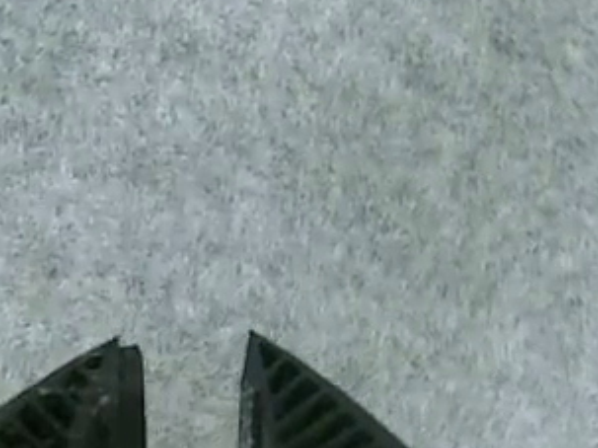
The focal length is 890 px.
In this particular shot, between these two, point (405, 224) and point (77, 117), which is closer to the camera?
point (77, 117)

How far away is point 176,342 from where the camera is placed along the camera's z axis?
0.241m

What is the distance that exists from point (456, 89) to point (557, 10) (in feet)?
0.134

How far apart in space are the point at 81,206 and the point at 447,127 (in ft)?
0.360

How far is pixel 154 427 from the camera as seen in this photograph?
0.791 ft

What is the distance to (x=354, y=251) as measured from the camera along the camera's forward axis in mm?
261

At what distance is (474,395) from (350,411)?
0.174 meters

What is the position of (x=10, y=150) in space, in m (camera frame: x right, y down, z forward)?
(-0.073, -0.019, 0.220)

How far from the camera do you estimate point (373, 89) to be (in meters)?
0.259

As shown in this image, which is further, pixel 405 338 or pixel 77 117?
pixel 405 338

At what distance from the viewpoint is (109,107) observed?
23.0 centimetres

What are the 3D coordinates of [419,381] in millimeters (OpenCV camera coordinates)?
(36, 47, 272)

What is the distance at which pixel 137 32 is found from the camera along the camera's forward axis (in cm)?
23.1

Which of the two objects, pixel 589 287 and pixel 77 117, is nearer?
pixel 77 117

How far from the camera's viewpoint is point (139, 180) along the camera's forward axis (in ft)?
0.768

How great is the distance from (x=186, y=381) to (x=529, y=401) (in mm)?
112

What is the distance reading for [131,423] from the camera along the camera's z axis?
126 mm

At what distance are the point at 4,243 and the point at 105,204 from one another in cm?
2.8

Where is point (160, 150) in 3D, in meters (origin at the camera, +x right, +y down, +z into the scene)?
(-0.037, -0.019, 0.236)

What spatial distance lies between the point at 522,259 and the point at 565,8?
76 mm

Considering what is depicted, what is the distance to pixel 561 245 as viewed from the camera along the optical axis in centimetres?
28.8
